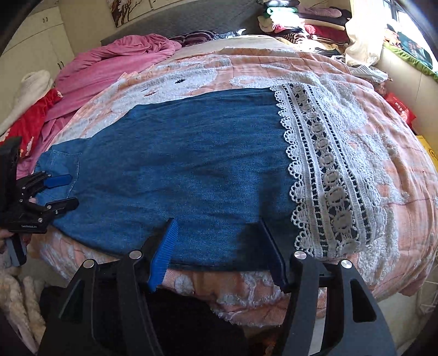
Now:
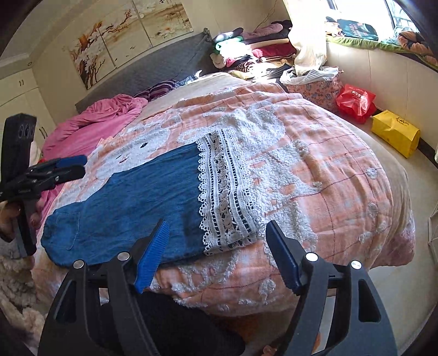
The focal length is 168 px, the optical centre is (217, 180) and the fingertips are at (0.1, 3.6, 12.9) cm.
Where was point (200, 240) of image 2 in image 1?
[290, 242]
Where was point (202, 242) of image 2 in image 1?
[294, 246]
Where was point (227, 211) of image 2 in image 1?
[344, 207]
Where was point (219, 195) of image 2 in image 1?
[321, 175]
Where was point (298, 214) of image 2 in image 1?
[393, 225]
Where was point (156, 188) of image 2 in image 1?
[209, 133]
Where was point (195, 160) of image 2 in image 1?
[272, 111]
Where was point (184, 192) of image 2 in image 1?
[261, 152]
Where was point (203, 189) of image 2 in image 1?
[294, 157]
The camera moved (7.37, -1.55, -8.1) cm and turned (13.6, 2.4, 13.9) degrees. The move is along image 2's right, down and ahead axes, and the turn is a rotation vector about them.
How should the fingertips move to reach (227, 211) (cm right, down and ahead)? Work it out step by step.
In image 1: (344, 207)
Lens distortion: too large to triangulate
Depth: about 17.3 cm
Right of the camera = (x - centre x) * depth / focal length = (227 - 217) * 17.3 / 168 = 1.0 cm
Down from the camera = (y - centre y) * depth / focal length = (211 - 180) * 17.3 / 168 = 3.2 cm
Offset = (right, down, depth) - fingertips = (1.0, 3.2, 17.3) - (0.1, 3.6, 12.9) = (0.9, -0.4, 4.4) cm
If I closed now, would that point be between the fingertips? no
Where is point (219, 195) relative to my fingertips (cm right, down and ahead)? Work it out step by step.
In image 1: (321, 175)
Lens distortion: too large to triangulate
Depth: about 19.5 cm
Right of the camera = (x - centre x) * depth / focal length = (219 - 217) * 19.5 / 168 = 0.2 cm
Down from the camera = (y - centre y) * depth / focal length = (195 - 180) * 19.5 / 168 = 1.7 cm
Offset = (right, down, depth) - fingertips = (0.2, 1.7, 19.5) - (0.1, 3.6, 12.9) = (0.1, -1.9, 6.6) cm
If I closed now, would that point be between the fingertips? no
